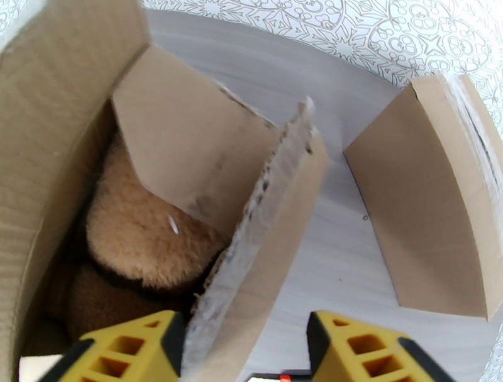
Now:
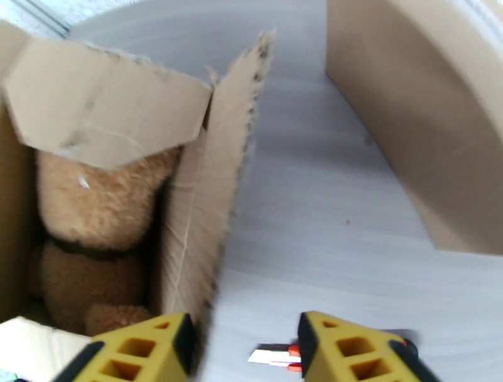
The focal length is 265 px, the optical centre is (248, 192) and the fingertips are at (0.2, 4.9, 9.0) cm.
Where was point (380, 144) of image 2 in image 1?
[374, 222]
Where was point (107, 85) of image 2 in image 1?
[238, 146]
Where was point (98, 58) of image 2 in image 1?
[234, 111]
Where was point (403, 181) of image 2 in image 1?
[385, 254]
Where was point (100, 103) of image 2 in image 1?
[229, 165]
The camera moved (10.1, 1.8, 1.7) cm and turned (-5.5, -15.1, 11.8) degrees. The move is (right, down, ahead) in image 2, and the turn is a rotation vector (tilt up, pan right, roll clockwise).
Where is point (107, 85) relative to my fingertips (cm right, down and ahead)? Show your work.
Match in image 1: (238, 146)
Lens distortion: too large to triangulate
Estimated depth ≈ 11.6 cm
Right of the camera ≈ -7.5 cm
Down from the camera ≈ -5.7 cm
From the fingertips = (right, down, depth) - fingertips = (-7.5, -5.7, 11.6) - (0.2, 4.9, 9.0) = (-7.7, -10.6, 2.6) cm
Between the fingers? no
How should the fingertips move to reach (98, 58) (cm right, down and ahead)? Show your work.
Match in image 1: (234, 111)
Lens distortion: too large to triangulate
Estimated depth ≈ 11.2 cm
Right of the camera ≈ -8.3 cm
Down from the camera ≈ -7.3 cm
From the fingertips = (right, down, depth) - fingertips = (-8.3, -7.3, 11.2) - (0.2, 4.9, 9.0) = (-8.5, -12.2, 2.2) cm
Between the fingers? no
